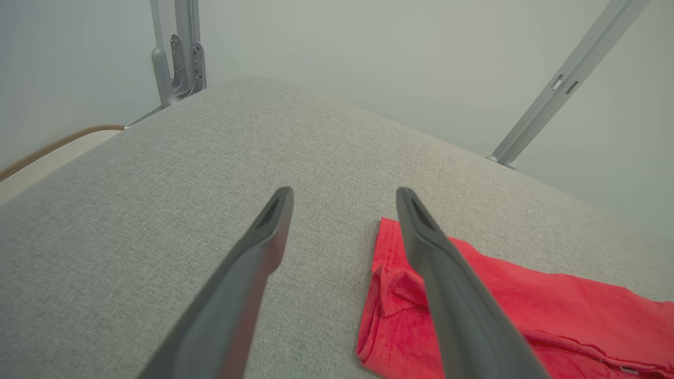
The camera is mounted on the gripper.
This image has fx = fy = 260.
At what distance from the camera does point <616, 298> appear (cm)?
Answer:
25.2 cm or so.
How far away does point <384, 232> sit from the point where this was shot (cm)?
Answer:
That's 23.9 cm.
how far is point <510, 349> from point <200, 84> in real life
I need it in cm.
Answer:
Straight line: 94.5 cm.
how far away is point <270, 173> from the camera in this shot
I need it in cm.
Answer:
27.2 cm from the camera.
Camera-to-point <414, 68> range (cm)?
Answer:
Point <414, 68> sits about 64.4 cm away.
